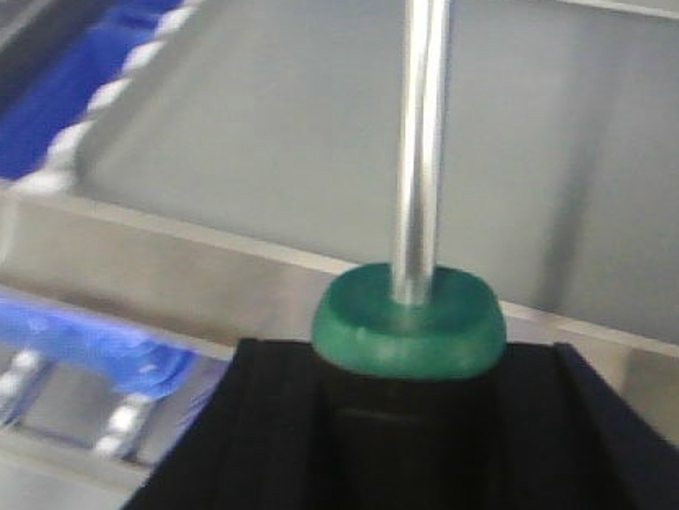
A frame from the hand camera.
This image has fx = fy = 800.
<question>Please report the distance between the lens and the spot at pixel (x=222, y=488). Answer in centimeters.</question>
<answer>8.3 cm</answer>
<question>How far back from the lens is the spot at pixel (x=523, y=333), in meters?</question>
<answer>0.289 m</answer>
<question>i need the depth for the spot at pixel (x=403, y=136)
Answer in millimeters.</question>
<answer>98 mm</answer>
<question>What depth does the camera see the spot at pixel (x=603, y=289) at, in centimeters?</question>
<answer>34.7 cm</answer>
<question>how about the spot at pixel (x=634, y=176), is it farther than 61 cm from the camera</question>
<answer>nope</answer>
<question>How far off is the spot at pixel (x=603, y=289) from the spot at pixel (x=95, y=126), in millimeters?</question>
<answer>257 mm</answer>
